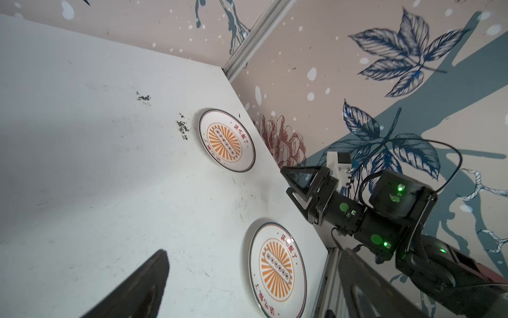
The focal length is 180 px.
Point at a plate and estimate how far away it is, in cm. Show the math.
Position in the image: (226, 139)
Edges: (204, 112), (249, 169)
Apparent span = √((249 − 204)² + (169 − 112)²) = 73 px
Physical span ≈ 17.8 cm
Depth = focal length × physical span ÷ apparent span = 180 × 17.8 ÷ 73 = 43.9 cm
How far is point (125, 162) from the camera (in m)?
0.287
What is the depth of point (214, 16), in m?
0.495
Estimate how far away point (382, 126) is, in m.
0.475
